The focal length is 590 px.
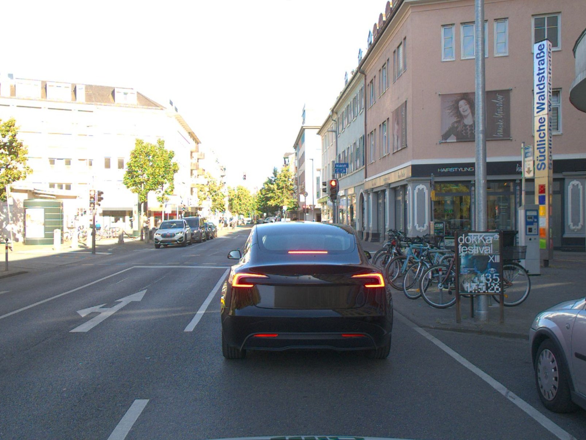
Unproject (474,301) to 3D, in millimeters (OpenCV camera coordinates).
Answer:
(2772, 1193, 9063)

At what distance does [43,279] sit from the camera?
16148mm

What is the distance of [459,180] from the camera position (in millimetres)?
27068

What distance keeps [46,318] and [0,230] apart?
114 ft

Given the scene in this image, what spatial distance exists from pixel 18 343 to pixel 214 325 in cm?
259

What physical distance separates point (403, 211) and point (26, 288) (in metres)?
20.2

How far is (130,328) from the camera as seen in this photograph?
8.24m

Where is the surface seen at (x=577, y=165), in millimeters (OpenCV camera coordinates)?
(12066, -2217, 25252)

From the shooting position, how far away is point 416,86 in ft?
89.9

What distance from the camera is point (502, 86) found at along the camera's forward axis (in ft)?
86.2

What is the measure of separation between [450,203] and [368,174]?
8559mm

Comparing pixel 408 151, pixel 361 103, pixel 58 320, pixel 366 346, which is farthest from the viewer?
pixel 361 103

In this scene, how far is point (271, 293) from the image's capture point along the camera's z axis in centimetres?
575

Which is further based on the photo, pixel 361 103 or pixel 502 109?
pixel 361 103

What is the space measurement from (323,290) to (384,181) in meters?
28.2

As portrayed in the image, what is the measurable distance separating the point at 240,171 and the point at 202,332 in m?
57.1

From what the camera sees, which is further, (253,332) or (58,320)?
(58,320)

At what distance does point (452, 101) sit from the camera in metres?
26.9

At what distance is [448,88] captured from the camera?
2692 cm

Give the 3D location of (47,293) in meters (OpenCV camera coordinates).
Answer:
(-5.33, 1.52, 12.78)

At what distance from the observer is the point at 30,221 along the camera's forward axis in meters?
35.9

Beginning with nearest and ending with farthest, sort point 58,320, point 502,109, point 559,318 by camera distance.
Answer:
point 559,318 → point 58,320 → point 502,109
